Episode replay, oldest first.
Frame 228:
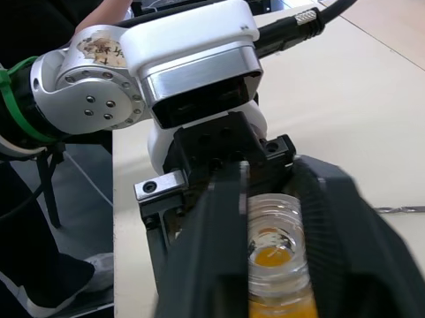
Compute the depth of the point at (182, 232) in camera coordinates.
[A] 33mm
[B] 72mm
B
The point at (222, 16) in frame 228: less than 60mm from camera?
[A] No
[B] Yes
A
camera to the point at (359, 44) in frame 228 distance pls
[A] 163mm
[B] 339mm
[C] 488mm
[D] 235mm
C
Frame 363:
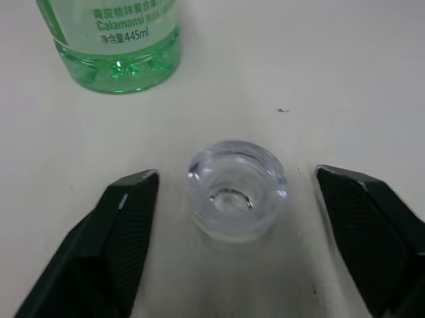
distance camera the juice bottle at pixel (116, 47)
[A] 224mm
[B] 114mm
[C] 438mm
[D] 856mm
B
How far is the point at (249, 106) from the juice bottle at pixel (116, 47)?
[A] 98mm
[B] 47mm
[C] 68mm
C
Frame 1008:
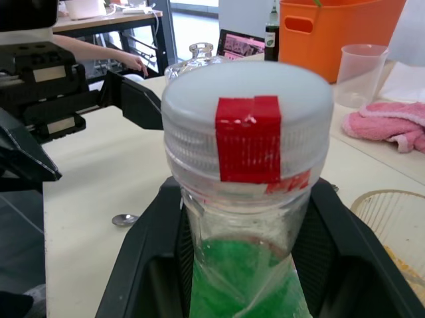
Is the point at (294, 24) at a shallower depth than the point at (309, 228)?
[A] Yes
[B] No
B
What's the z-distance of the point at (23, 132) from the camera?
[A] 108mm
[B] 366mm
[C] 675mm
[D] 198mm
A
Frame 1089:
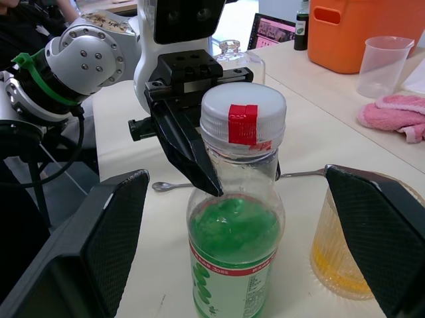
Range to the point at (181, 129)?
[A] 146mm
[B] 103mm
A
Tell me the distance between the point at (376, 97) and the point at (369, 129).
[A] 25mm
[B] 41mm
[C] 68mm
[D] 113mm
D
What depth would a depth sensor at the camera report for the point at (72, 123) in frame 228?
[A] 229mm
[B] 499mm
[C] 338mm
A
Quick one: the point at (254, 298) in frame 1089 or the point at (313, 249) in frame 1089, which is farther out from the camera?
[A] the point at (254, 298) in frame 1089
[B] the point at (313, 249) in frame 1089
B
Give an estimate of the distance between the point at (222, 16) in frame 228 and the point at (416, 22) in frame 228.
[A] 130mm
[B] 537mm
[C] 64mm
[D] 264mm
B
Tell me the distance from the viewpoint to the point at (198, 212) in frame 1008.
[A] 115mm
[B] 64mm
B
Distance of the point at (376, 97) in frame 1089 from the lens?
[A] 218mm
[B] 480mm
B
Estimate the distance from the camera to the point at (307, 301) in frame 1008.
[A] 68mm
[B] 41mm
A
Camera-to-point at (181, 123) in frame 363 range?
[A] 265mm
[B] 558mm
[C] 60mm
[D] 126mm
D
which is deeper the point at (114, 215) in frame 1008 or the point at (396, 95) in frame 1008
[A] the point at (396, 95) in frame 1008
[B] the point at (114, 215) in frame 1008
A
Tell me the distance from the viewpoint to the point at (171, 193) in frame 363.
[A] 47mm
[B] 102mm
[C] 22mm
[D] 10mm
B
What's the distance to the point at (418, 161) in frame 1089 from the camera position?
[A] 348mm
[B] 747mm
A
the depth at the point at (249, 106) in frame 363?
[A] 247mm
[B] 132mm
B
